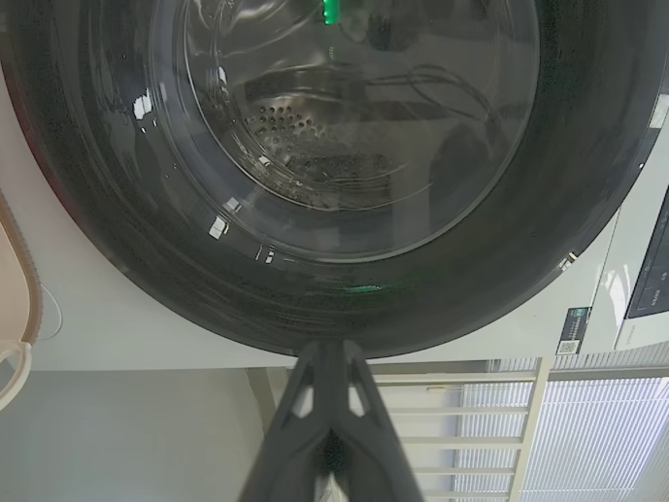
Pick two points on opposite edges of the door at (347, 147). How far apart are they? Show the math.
Physical span ≈ 48.7 cm
Opposite edges: (29, 147), (652, 147)
Span in the image = 652 − 29 = 623 px
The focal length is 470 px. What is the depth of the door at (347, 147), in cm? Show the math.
Depth = focal length × physical span / span in the image = 470 × 48.7 / 623 = 36.7 cm
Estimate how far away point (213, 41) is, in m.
0.38
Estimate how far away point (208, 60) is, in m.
0.39
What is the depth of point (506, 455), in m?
2.02
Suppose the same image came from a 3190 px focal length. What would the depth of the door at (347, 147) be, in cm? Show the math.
Depth = focal length × physical span / span in the image = 3190 × 48.7 / 623 = 249.4 cm
